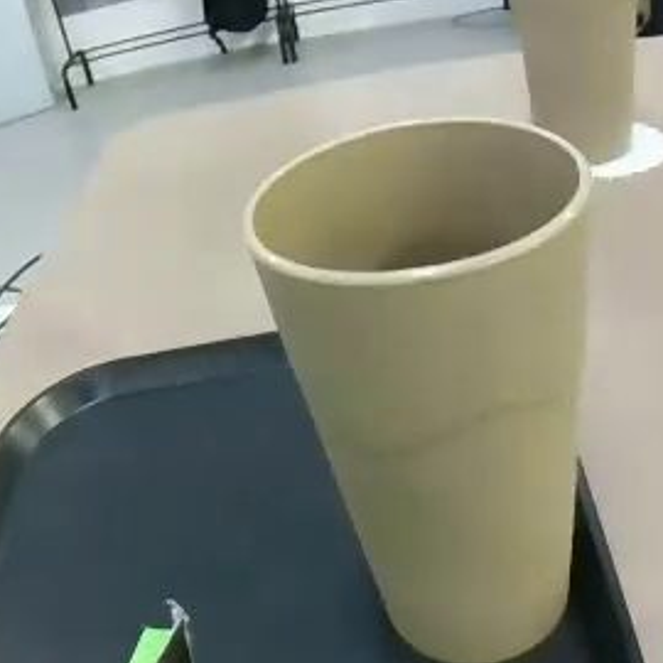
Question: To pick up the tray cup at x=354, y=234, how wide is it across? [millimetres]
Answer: about 70 mm

